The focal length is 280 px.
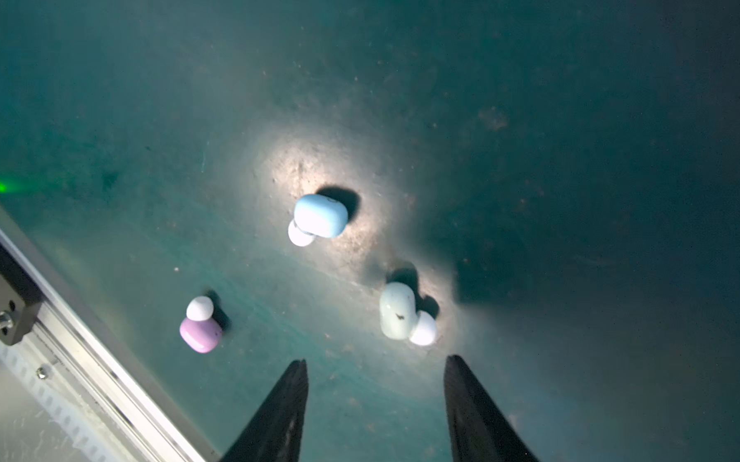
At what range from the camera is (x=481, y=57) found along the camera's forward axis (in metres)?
0.09

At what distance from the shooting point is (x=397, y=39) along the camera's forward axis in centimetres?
9.3

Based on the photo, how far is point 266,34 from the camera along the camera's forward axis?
0.10 meters

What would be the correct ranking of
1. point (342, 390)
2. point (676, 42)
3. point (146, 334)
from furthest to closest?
1. point (146, 334)
2. point (342, 390)
3. point (676, 42)

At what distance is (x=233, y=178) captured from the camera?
12.8 centimetres

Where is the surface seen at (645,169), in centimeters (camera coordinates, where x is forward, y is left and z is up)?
(8.6, -8.5, 1.8)

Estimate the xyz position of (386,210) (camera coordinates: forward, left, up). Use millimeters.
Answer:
(112, -7, 8)

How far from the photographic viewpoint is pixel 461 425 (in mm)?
85

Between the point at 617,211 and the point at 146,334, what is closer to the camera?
the point at 617,211

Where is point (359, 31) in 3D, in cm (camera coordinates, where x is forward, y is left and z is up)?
(9.6, 0.4, 6.6)

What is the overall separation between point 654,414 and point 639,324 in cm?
3.6

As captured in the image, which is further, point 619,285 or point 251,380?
point 251,380

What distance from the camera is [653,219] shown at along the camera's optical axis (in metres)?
0.09

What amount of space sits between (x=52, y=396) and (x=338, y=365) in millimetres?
280

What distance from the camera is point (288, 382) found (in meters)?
0.08

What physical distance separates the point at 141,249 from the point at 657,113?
0.769ft

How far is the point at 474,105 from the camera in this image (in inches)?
3.66

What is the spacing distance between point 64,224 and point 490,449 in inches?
9.89

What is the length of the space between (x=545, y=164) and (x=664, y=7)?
4.6 cm

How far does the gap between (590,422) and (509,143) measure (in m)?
0.11

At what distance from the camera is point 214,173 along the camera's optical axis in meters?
0.13

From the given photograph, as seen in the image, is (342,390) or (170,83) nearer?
(170,83)

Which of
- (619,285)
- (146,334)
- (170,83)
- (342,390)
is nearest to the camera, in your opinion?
(619,285)
